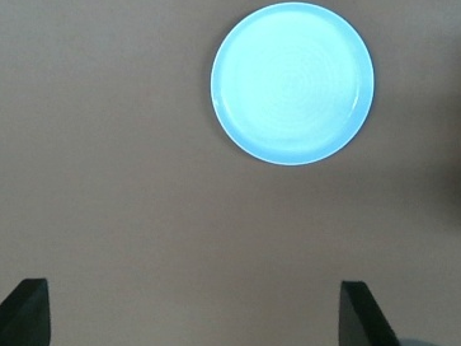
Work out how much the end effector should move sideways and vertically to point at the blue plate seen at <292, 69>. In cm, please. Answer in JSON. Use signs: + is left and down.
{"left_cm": -8.8, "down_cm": -8.8}
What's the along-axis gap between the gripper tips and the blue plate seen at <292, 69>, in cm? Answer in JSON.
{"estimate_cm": 41.7}
